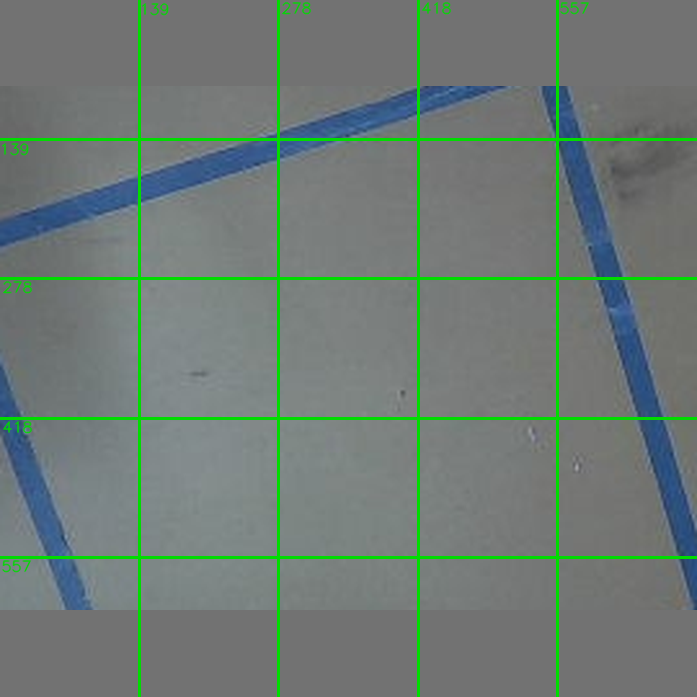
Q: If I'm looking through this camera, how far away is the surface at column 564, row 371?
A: I'd say 47.5 cm.
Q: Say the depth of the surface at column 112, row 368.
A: It's roughly 49.0 cm from the lens.
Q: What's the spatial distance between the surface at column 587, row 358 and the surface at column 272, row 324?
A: About 12.5 cm apart.
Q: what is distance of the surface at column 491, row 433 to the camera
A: Depth: 48.4 cm.
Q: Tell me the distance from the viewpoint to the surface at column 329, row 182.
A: That's 46.3 cm.
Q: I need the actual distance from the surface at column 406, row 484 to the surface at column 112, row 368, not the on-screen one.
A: It comes to 12.5 cm.
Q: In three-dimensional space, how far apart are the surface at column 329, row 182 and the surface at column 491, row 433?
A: roughly 12.0 cm
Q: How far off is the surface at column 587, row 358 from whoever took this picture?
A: I'd say 47.2 cm.
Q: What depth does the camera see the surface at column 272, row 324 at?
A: Approximately 48.0 cm.
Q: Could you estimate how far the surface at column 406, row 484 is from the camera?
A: Around 49.2 cm.
